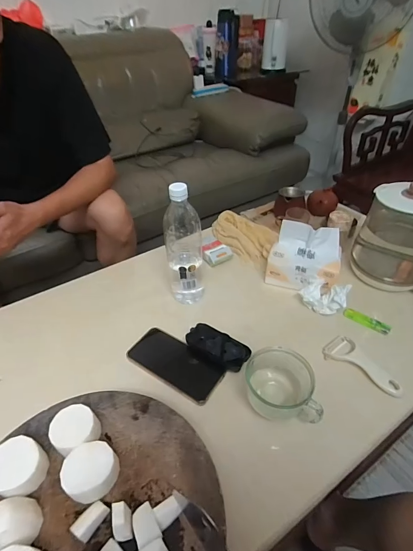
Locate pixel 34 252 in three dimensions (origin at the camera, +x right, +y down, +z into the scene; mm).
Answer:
(-562, -74, 1023)

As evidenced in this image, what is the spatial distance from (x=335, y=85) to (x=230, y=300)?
5.304 feet

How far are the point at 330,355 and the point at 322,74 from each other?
6.027ft

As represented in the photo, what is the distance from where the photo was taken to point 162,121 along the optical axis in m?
1.519

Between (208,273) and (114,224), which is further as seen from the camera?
(114,224)

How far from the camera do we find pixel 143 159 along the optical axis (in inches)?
54.10

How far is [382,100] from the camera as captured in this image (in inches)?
65.06

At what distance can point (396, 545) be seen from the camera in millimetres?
387

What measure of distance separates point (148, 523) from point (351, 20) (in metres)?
1.904

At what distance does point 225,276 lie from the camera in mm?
716

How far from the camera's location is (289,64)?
1.898m

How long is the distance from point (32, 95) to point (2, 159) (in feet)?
0.631

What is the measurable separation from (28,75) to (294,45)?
1641 millimetres

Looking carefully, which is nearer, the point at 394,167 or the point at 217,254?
the point at 217,254

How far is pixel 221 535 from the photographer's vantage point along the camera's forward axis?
13.01 inches

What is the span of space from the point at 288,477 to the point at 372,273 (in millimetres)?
439

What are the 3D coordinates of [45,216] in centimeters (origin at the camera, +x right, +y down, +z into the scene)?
(-36.3, -13.2, 70.8)

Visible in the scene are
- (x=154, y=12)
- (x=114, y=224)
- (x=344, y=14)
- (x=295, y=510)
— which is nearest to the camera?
(x=295, y=510)

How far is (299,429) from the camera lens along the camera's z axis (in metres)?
0.443

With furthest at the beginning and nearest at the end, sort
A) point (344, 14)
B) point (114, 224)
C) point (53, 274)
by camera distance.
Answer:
point (344, 14) → point (53, 274) → point (114, 224)

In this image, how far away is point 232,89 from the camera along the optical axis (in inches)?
69.30

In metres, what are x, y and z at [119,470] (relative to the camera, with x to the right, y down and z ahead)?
(-0.106, 0.239, 0.383)

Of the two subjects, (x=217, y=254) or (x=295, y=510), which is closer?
(x=295, y=510)
